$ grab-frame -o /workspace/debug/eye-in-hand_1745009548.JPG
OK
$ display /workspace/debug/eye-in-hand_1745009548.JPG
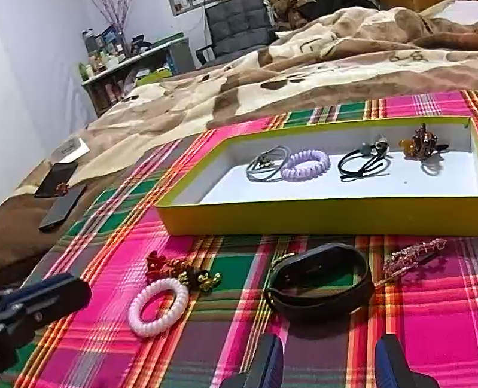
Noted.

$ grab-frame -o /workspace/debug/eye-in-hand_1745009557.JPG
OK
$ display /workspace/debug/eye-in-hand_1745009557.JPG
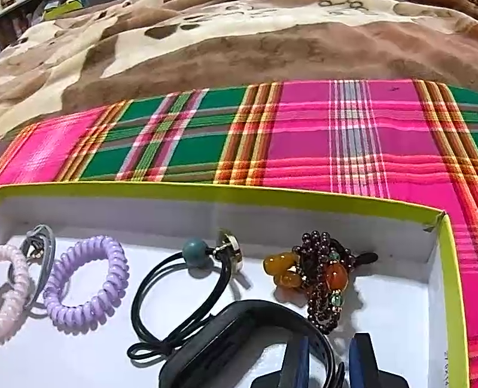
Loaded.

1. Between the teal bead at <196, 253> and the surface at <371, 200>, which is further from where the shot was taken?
The teal bead at <196, 253>.
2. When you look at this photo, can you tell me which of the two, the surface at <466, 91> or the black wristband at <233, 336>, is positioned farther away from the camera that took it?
The surface at <466, 91>.
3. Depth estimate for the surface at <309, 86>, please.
0.301 m.
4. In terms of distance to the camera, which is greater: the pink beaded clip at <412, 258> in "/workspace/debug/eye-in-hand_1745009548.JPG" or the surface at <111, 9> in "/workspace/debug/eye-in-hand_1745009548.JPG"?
The surface at <111, 9> in "/workspace/debug/eye-in-hand_1745009548.JPG".
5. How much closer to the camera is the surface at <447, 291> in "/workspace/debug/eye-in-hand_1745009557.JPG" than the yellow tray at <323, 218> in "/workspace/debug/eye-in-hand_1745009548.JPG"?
0.149 m.
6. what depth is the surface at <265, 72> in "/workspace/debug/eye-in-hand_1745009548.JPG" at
1.158 m.
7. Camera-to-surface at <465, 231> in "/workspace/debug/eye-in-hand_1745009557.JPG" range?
0.160 m.
